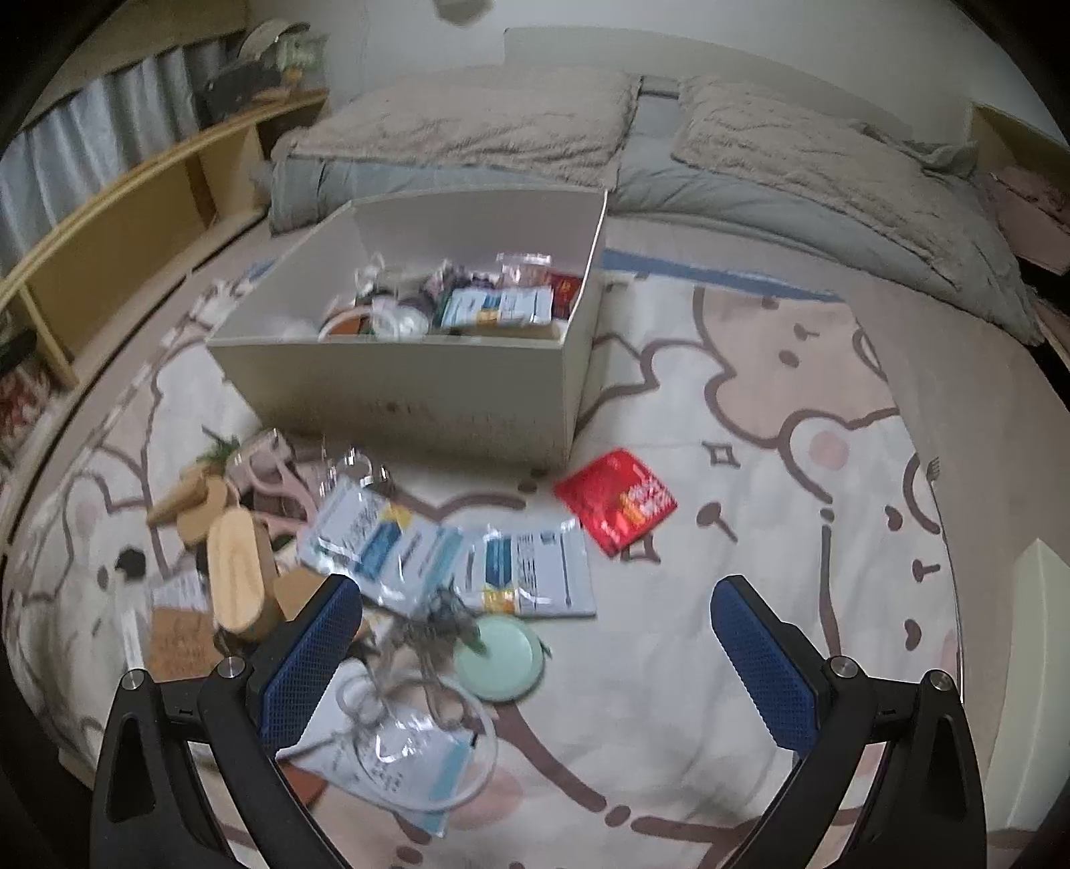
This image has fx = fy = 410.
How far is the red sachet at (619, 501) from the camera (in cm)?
28.7
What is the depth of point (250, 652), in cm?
18.4
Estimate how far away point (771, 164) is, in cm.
52.5
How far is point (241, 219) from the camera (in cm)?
73.0
